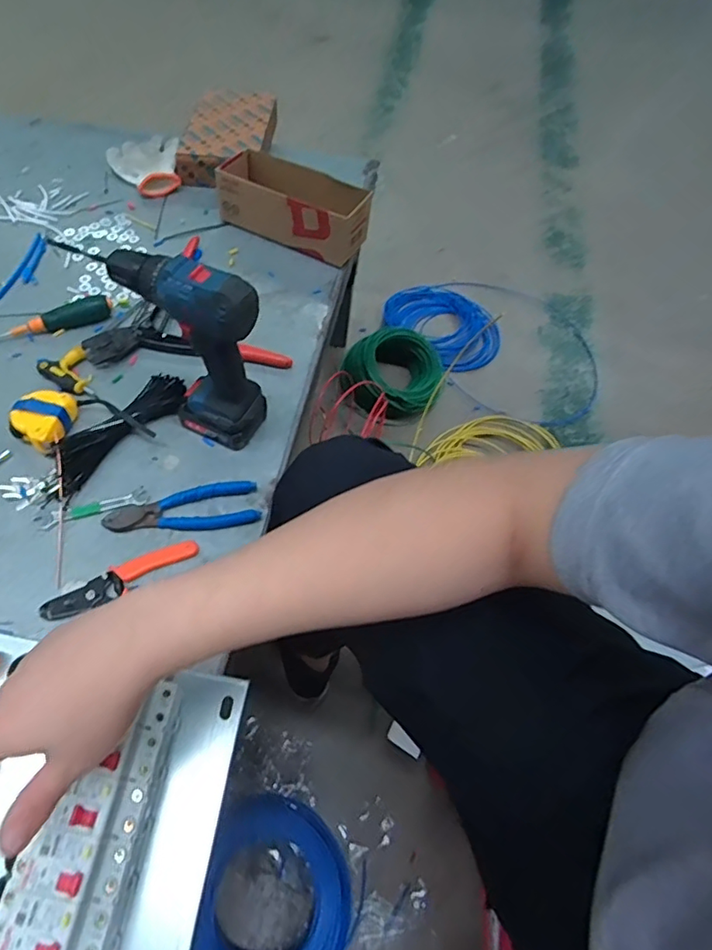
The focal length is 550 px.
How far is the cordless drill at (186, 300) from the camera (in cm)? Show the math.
Edges: (84, 250), (234, 450)
Real size ≈ 26.3 cm
Size in pixels = √((234 - 84)² + (450 - 250)²) = 250 px
Distance from the camera = focal length × real size / size in pixels = 550 × 26.3 / 250 = 57.9 cm
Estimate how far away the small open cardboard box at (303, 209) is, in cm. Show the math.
Edges: (215, 178), (367, 234)
Real size ≈ 24.6 cm
Size in pixels = √((367 - 215)² + (234 - 178)²) = 162 px
Distance from the camera = focal length × real size / size in pixels = 550 × 24.6 / 162 = 83.5 cm
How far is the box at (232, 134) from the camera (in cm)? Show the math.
Edges: (180, 140), (272, 140)
Real size ≈ 16.3 cm
Size in pixels = 272 - 180 = 92 px
Distance from the camera = focal length × real size / size in pixels = 550 × 16.3 / 92 = 97.4 cm
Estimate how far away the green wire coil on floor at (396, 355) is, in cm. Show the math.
Edges: (341, 371), (444, 372)
Real size ≈ 22.5 cm
Size in pixels = √((444 - 341)² + (372 - 371)²) = 103 px
Distance from the camera = focal length × real size / size in pixels = 550 × 22.5 / 103 = 120.1 cm
